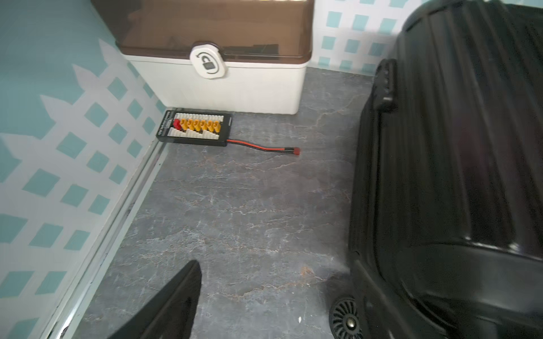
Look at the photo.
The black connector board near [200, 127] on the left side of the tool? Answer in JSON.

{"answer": true}

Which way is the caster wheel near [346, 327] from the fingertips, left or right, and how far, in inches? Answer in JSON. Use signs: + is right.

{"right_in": 4}

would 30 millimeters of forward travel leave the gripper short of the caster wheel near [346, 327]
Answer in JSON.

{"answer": true}

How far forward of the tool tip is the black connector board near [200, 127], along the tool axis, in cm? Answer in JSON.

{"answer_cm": 32}

